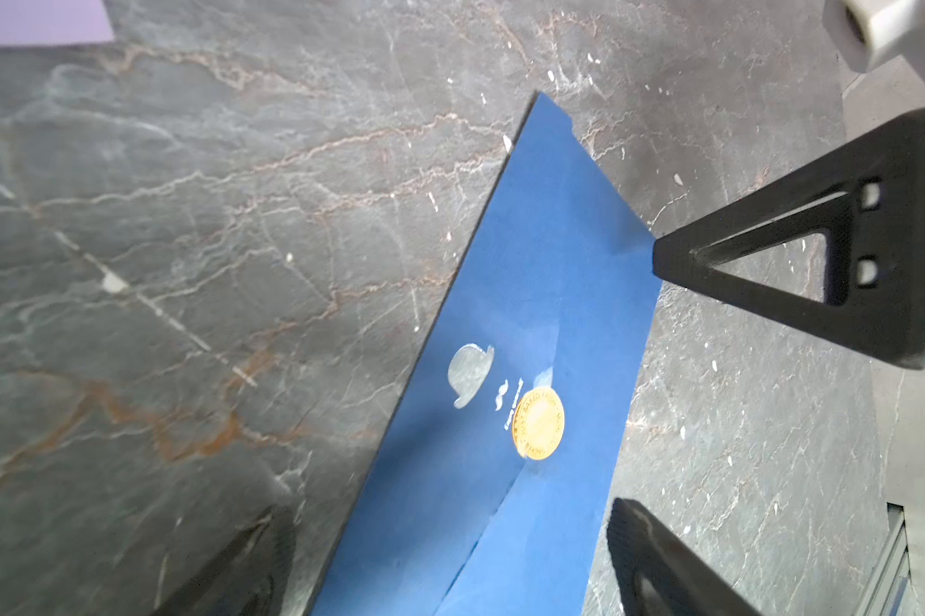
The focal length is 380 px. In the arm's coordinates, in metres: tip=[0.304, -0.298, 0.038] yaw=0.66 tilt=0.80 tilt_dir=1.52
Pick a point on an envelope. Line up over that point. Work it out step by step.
Envelope: pixel (458, 575)
Where the gripper would land: (407, 499)
Error right in the image ≈ 0.019 m
Error up in the image ≈ -0.026 m
Image right, in the arm's axes = (cos(yaw), sin(yaw)) = (cos(0.66), sin(0.66)) = (0.790, 0.613)
Image up, in the arm's axes = (-sin(yaw), cos(yaw)) = (-0.613, 0.790)
Move = error right × image right + error up × image up = 0.019 × (0.790, 0.613) + (-0.026) × (-0.613, 0.790) = (0.031, -0.009) m
Target = tip + move = (0.304, -0.298) + (0.031, -0.009) = (0.335, -0.307) m
Length of the move = √(0.031² + (-0.009)²) = 0.032 m
Lined up already (within 0.02 m)? 0.032 ≥ 0.02, so no
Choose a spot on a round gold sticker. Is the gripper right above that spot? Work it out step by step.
Round gold sticker: pixel (541, 412)
Where the gripper would land: (407, 499)
Error right in the image ≈ 0.057 m
Error up in the image ≈ 0.021 m
Image right, in the arm's axes = (cos(yaw), sin(yaw)) = (cos(0.66), sin(0.66)) = (0.790, 0.613)
Image up, in the arm's axes = (-sin(yaw), cos(yaw)) = (-0.613, 0.790)
Move = error right × image right + error up × image up = 0.057 × (0.790, 0.613) + 0.021 × (-0.613, 0.790) = (0.032, 0.052) m
Target = tip + move = (0.304, -0.298) + (0.032, 0.052) = (0.336, -0.246) m
Length of the move = √(0.032² + 0.052²) = 0.061 m
Lined up (within 0.02 m)? 0.061 ≥ 0.02, so no
